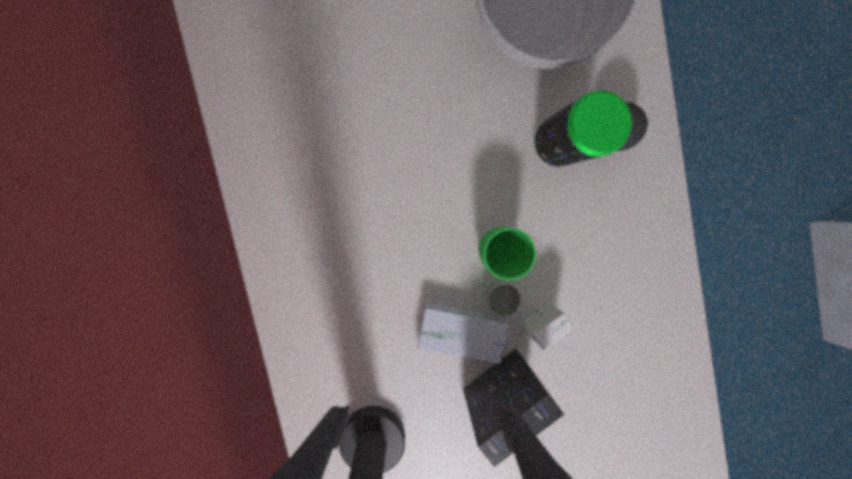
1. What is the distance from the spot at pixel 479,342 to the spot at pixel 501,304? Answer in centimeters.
6
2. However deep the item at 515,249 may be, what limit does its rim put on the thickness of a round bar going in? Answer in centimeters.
6
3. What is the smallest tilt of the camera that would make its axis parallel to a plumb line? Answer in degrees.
5
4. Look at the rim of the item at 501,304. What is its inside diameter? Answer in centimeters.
4
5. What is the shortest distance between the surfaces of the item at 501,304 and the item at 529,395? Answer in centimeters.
5
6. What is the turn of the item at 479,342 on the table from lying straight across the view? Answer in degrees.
12
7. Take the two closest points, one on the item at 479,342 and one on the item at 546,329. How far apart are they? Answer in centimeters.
2
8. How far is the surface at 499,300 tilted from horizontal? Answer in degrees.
1
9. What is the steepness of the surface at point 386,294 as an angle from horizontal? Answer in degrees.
0
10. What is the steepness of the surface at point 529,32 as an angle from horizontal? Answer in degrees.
0
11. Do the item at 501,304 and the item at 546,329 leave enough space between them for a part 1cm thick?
yes
